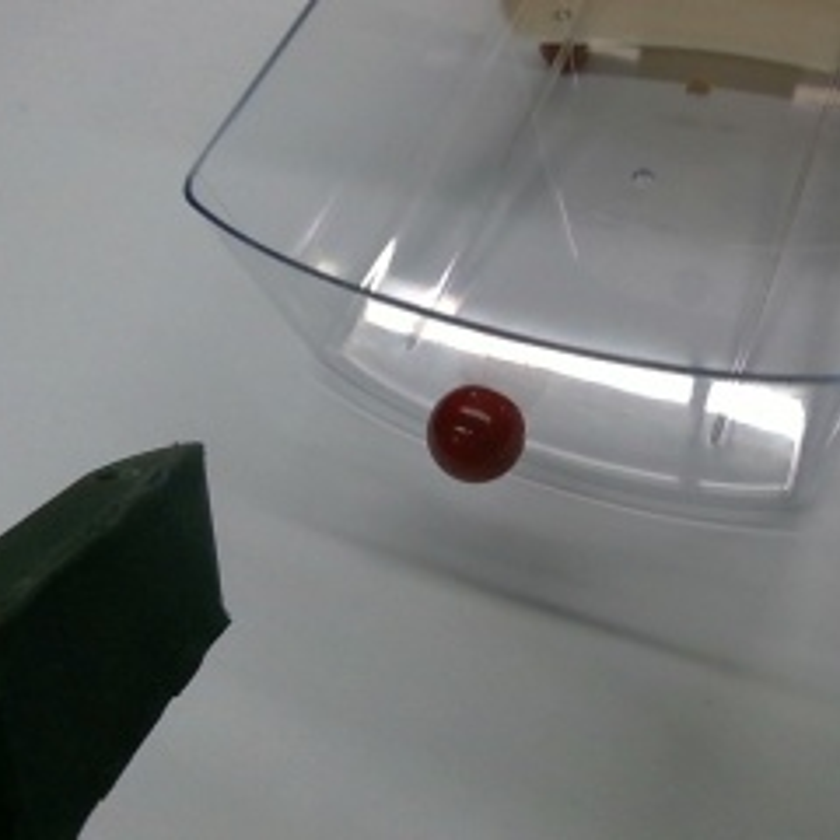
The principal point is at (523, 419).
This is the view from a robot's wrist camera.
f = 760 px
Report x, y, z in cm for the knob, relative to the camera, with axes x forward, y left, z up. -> (13.9, 0.8, -0.3)
